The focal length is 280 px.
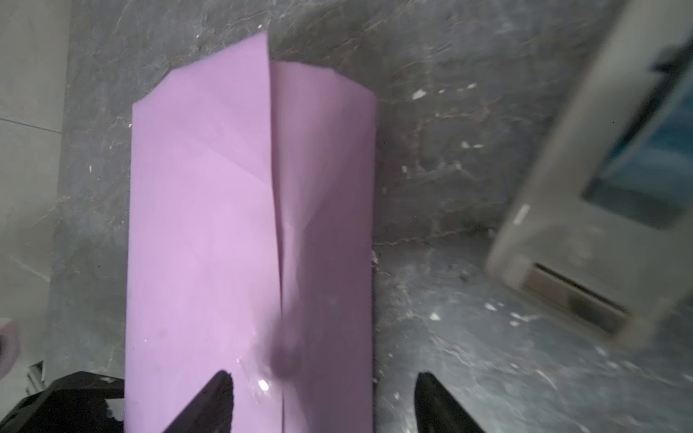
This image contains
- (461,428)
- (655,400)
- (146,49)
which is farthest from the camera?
(146,49)

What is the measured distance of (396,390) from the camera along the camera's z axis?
15.6cm

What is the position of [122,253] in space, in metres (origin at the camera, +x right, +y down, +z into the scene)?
(-0.278, 0.043, 0.322)

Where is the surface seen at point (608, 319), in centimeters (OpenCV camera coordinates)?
(7.5, 2.8, 8.6)

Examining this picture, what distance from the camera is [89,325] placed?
0.36 m

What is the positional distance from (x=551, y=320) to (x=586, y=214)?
0.05m

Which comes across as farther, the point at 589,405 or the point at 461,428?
the point at 589,405

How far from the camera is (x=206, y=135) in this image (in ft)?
0.37

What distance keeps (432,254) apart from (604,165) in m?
0.08

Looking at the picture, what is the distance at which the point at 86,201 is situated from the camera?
386mm

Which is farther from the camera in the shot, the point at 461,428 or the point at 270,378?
the point at 270,378

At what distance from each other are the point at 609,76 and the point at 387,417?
170 mm

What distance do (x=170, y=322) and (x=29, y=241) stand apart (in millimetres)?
633

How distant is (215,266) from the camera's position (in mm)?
110

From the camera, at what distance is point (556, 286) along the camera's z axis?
3.64 inches

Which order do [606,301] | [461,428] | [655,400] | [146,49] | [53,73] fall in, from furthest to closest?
[53,73]
[146,49]
[655,400]
[606,301]
[461,428]

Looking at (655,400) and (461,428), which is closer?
(461,428)

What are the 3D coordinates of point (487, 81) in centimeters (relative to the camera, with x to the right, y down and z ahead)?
(6.8, -6.1, 14.4)

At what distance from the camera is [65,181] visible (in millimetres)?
433

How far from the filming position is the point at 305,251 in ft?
0.33

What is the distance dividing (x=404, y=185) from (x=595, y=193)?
0.08m

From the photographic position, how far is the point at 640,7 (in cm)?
8.4

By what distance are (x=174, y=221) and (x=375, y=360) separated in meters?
0.13
